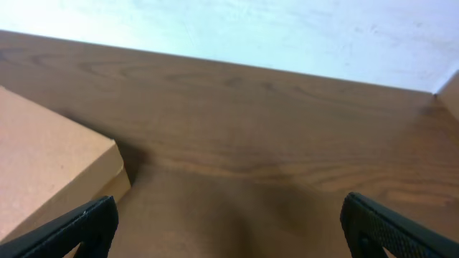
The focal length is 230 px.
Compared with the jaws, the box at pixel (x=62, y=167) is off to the left.
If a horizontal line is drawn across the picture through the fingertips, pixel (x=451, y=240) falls below it.
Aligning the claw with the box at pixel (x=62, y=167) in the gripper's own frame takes 6.5 inches to the left and 2.3 inches down.
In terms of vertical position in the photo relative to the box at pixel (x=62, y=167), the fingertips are further down.
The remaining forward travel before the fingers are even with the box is 4.7 inches.
